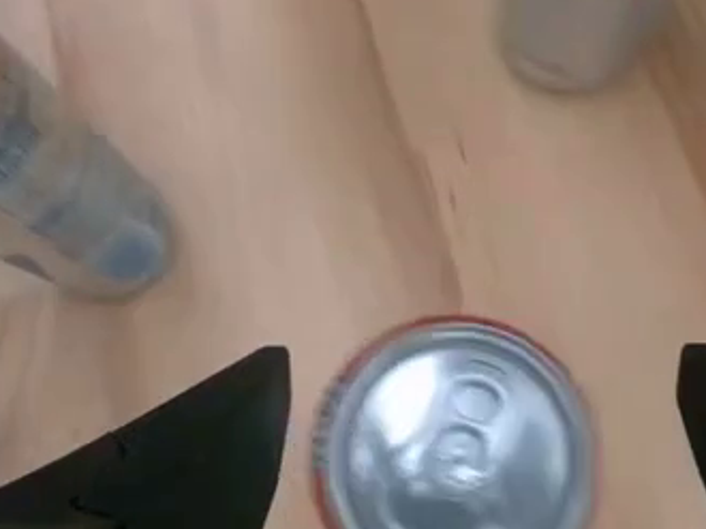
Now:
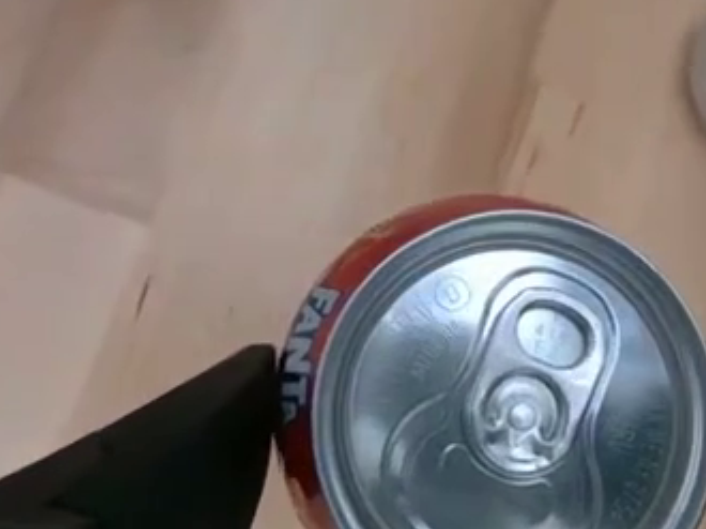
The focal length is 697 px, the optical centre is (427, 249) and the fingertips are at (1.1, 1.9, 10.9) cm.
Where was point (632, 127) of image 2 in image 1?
[503, 127]
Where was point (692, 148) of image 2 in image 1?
[555, 108]
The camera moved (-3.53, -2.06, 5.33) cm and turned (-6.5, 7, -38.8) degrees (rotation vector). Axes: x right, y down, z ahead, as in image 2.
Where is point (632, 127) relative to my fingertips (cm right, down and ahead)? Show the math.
Match in image 1: (503, 127)
Lens distortion: small
Without the rotation = (503, 127) rotated by (6.5, -7, 38.8) degrees = (511, 100)
Disparity in x = 511 - 632 = -121 px
Pixels from centre = 511 - 427 = 84 px
Depth = (focal length × move right - pixels from centre × move ahead) / disparity = (697 × (-3.53) - 84 × 5.33) / (-121) = (-2460.41 - 447.72) / (-121) = -2908.13 / (-121) = 24.0 cm
Right of the camera = (x - centre x) × depth / focal length = (632 - 427) × 24.0 / 697 = 7.1 cm
Down from the camera = (y - centre y) × depth / focal length = (127 - 249) × 24.0 / 697 = -4.2 cm
Offset = (right, down, depth) - fingertips = (7.1, -4.2, 24.0) - (1.1, 1.9, 10.9) = (6.0, -6.1, 13.1) cm
Between the fingers? no
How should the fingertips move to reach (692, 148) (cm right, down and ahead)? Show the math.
Match in image 1: (555, 108)
Lens distortion: small
Without the rotation = (555, 108) rotated by (6.5, -7, 38.8) degrees = (562, 119)
Disparity in x = 562 - 692 = -130 px
Pixels from centre = 562 - 427 = 135 px
Depth = (focal length × move right - pixels from centre × move ahead) / disparity = (697 × (-3.53) - 135 × 5.33) / (-130) = (-2460.41 - 719.55) / (-130) = -3179.96 / (-130) = 24.5 cm
Right of the camera = (x - centre x) × depth / focal length = (692 - 427) × 24.5 / 697 = 9.3 cm
Down from the camera = (y - centre y) × depth / focal length = (148 - 249) × 24.5 / 697 = -3.6 cm
Offset = (right, down, depth) - fingertips = (9.3, -3.6, 24.5) - (1.1, 1.9, 10.9) = (8.2, -5.5, 13.6) cm
Between the fingers? no
